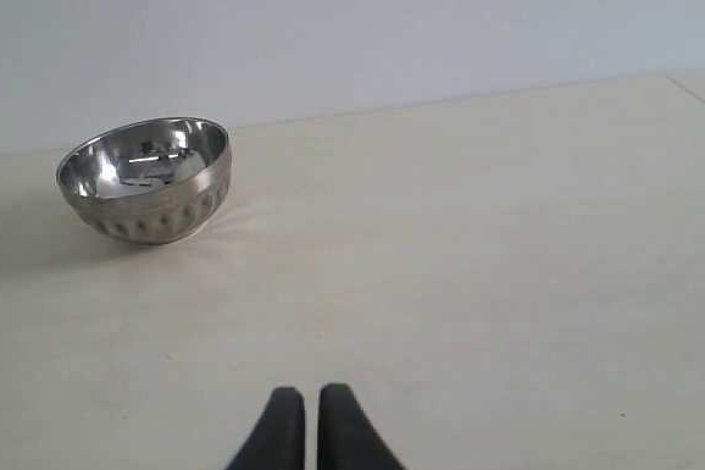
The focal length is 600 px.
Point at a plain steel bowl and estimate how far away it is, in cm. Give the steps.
Pixel: (134, 204)
Edges: (69, 203), (231, 163)
Span in pixels = √((231 - 69)² + (203 - 163)²) = 167 px
True span ≈ 12.1 cm
Distance from the camera = focal length · true span / span in pixels = 600 · 12.1 / 167 = 43.5 cm
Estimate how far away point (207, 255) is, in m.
0.475
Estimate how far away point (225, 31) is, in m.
0.610
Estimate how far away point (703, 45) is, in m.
0.633
